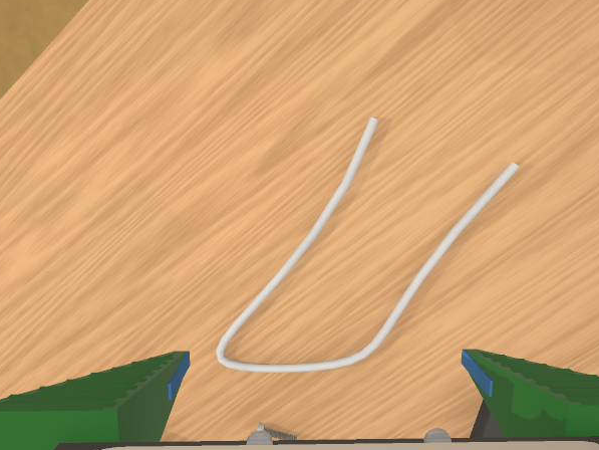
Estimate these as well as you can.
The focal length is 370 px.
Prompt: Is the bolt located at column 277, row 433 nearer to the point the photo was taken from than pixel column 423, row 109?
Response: nope

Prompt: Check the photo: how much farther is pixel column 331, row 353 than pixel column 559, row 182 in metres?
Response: 0.035

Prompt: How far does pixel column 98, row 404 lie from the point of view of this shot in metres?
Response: 0.077

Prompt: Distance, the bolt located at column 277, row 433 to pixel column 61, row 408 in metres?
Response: 0.223

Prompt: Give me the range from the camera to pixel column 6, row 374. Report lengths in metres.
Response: 0.295

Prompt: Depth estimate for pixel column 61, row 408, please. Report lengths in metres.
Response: 0.076

